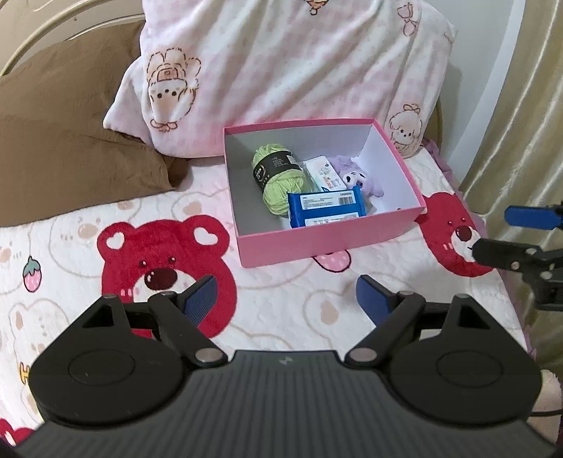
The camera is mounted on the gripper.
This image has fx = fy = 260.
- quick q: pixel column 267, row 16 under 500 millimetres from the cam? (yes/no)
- Yes.
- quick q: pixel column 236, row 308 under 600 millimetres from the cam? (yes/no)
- Yes.
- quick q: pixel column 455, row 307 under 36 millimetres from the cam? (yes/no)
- No.
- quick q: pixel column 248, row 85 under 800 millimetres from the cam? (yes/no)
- Yes.
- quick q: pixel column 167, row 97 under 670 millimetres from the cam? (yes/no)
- Yes.
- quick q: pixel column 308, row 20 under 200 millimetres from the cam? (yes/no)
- No.
